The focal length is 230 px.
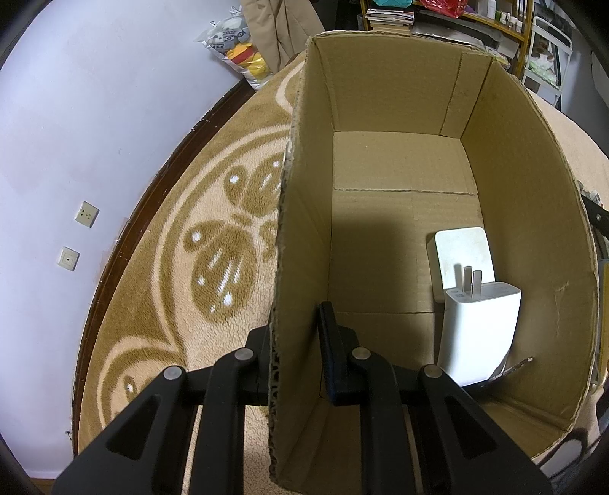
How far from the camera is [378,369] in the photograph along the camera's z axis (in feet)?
0.222

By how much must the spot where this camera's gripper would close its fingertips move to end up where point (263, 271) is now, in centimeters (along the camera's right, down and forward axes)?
(-3.2, -1.6, 6.5)

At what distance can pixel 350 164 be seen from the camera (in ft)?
0.637

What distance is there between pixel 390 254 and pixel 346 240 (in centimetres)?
3.5

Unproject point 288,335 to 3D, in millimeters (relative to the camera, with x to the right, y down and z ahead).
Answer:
(-4, 29, 77)

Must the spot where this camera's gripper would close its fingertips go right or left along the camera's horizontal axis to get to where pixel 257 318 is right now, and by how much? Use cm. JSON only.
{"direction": "left", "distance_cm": 3.5}

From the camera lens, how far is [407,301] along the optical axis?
0.501 ft

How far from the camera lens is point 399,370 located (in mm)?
70

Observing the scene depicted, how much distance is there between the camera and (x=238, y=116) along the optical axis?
301 mm

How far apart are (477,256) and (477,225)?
1.63 inches

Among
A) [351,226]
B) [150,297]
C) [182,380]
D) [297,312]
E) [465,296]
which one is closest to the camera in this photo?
[182,380]

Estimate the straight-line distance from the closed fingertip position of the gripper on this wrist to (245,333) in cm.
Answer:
7.5

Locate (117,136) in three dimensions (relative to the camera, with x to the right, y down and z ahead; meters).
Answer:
(-0.703, -0.430, 0.616)

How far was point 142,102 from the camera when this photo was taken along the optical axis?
0.625 metres

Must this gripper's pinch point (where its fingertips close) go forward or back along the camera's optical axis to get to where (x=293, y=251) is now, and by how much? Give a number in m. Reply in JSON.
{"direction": "back", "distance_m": 0.049}

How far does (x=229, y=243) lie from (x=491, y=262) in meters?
0.224

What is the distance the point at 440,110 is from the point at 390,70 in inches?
2.44

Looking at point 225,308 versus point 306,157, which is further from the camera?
point 225,308

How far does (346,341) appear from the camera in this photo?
0.087m

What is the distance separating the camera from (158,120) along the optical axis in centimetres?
73.5

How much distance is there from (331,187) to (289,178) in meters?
0.115

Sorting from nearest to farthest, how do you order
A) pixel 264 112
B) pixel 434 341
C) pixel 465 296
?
pixel 465 296 < pixel 434 341 < pixel 264 112

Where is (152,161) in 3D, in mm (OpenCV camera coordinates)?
(-641, -377, 812)

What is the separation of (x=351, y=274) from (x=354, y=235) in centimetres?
3.0

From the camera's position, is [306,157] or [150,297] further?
[150,297]

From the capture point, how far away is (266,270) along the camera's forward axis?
0.639 ft

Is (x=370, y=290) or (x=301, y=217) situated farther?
(x=370, y=290)
